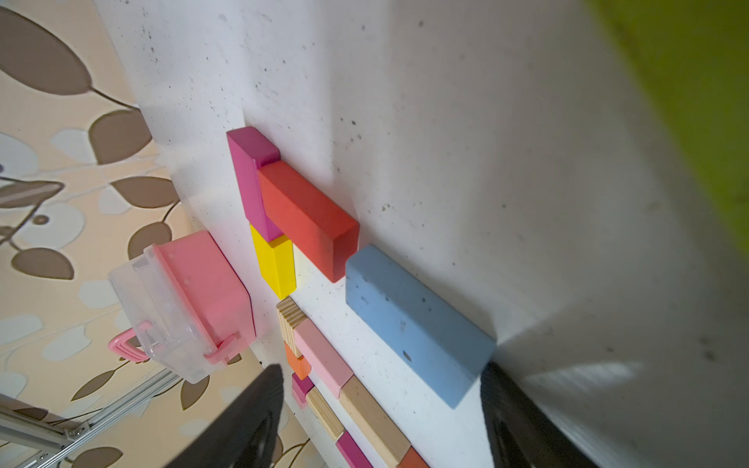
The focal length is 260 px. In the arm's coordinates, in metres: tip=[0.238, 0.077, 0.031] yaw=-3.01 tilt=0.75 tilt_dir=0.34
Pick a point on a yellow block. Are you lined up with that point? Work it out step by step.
Yellow block: pixel (274, 252)
Spot straight below the gripper: (403, 353)
Offset right in the picture ≈ -0.111 m
Offset up in the picture ≈ -0.016 m (measured parallel to the ground, though from here the point appears above the landing spot)
Picture right, in the arm's axes = (cos(yaw), sin(yaw)) = (cos(-3.01), sin(-3.01)) = (-0.991, -0.131)
Picture up, in the arm's axes = (-sin(yaw), cos(yaw)) = (0.131, -0.991)
Move = offset right × picture right + offset up × picture up = -0.111 × (-0.991, -0.131) + (-0.016) × (0.131, -0.991) = (0.108, 0.030) m
New position = tip + move = (0.238, 0.077) + (0.108, 0.030) = (0.346, 0.107) m
Distance to move = √(0.108² + 0.030²) = 0.112 m
Lined up (within 0.02 m)? 0.112 ≥ 0.02, so no
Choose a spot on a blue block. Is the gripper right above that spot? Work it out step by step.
Blue block: pixel (430, 335)
Spot straight below the gripper: (403, 353)
Offset right in the picture ≈ 0.010 m
Offset up in the picture ≈ 0.019 m
Picture right, in the arm's axes = (cos(yaw), sin(yaw)) = (cos(-3.01), sin(-3.01)) = (-0.991, -0.131)
Picture up, in the arm's axes = (-sin(yaw), cos(yaw)) = (0.131, -0.991)
Move = offset right × picture right + offset up × picture up = 0.010 × (-0.991, -0.131) + 0.019 × (0.131, -0.991) = (-0.007, -0.020) m
New position = tip + move = (0.238, 0.077) + (-0.007, -0.020) = (0.231, 0.057) m
Distance to move = √((-0.007)² + (-0.020)²) = 0.021 m
Lined up (within 0.02 m)? 0.021 ≥ 0.02, so no
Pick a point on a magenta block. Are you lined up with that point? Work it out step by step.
Magenta block: pixel (253, 151)
Spot straight below the gripper: (403, 353)
Offset right in the picture ≈ -0.104 m
Offset up in the picture ≈ 0.050 m
Picture right, in the arm's axes = (cos(yaw), sin(yaw)) = (cos(-3.01), sin(-3.01)) = (-0.991, -0.131)
Picture up, in the arm's axes = (-sin(yaw), cos(yaw)) = (0.131, -0.991)
Move = offset right × picture right + offset up × picture up = -0.104 × (-0.991, -0.131) + 0.050 × (0.131, -0.991) = (0.110, -0.036) m
New position = tip + move = (0.238, 0.077) + (0.110, -0.036) = (0.348, 0.041) m
Distance to move = √(0.110² + (-0.036)²) = 0.116 m
Lined up (within 0.02 m)? 0.116 ≥ 0.02, so no
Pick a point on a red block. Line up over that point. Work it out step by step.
Red block: pixel (313, 221)
Spot straight below the gripper: (403, 353)
Offset right in the picture ≈ -0.052 m
Offset up in the picture ≈ 0.034 m
Picture right, in the arm's axes = (cos(yaw), sin(yaw)) = (cos(-3.01), sin(-3.01)) = (-0.991, -0.131)
Picture up, in the arm's axes = (-sin(yaw), cos(yaw)) = (0.131, -0.991)
Move = offset right × picture right + offset up × picture up = -0.052 × (-0.991, -0.131) + 0.034 × (0.131, -0.991) = (0.056, -0.027) m
New position = tip + move = (0.238, 0.077) + (0.056, -0.027) = (0.294, 0.050) m
Distance to move = √(0.056² + (-0.027)²) = 0.062 m
Lined up before moving (within 0.02 m)? 0.062 ≥ 0.02, so no
